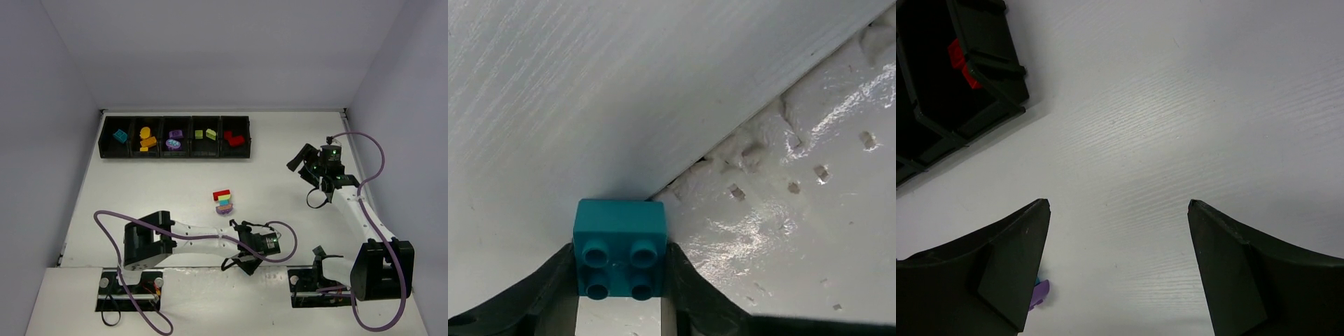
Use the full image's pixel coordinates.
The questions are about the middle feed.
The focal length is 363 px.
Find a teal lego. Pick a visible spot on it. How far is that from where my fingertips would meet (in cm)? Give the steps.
Where the fingertips would meet: pixel (615, 252), depth ≈ 14.9 cm
Teal lego: pixel (619, 231), depth ≈ 12.2 cm
Forward = object depth − fingertip depth = 12.2 − 14.9 = -2.7 cm
Right of the fingertips ≈ 0.2 cm
Down from the fingertips ≈ -1.0 cm
Straight-line distance = √(forward² + right² + down²) = √((-2.7)² + 0.2² + (-1.0)²) = 2.9 cm
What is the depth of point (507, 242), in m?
0.14
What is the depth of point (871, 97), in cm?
11.7
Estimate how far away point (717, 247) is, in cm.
15.4
